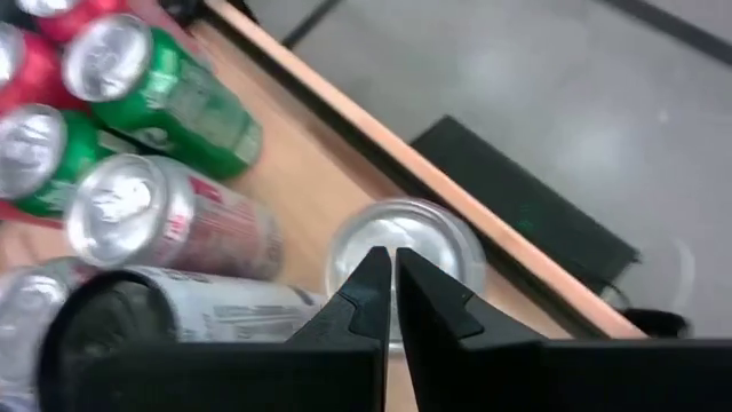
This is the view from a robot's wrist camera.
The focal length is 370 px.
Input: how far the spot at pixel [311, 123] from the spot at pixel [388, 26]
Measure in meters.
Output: Estimated: 1.234 m.
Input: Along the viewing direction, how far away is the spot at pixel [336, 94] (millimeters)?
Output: Roughly 470 mm.
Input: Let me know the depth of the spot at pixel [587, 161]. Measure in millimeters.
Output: The depth is 1198 mm.
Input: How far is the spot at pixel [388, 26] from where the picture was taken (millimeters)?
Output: Maybe 1528 mm.
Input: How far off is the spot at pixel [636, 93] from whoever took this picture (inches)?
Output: The depth is 47.9 in.
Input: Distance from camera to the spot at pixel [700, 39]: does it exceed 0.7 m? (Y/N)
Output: Y
